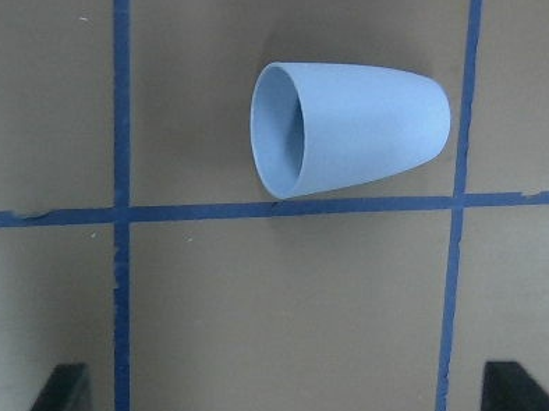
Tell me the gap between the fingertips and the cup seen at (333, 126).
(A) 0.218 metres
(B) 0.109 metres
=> (A) 0.218 metres
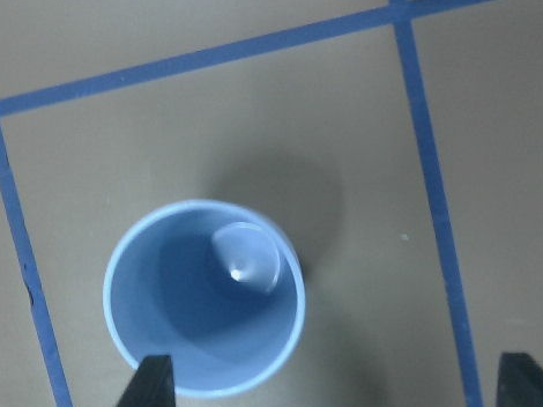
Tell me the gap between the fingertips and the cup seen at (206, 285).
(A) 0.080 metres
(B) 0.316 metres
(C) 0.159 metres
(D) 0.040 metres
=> (C) 0.159 metres
